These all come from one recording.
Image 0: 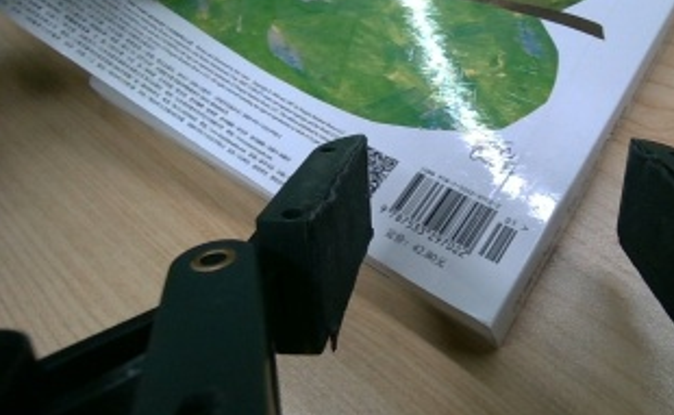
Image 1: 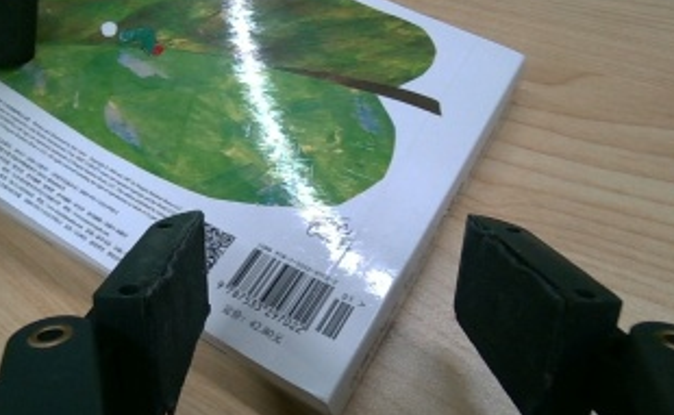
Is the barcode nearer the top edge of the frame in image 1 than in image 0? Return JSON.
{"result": "no"}
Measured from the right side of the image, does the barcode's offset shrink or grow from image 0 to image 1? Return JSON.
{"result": "grow"}
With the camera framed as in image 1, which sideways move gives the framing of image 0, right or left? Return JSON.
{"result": "left"}
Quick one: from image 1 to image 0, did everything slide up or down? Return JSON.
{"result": "up"}
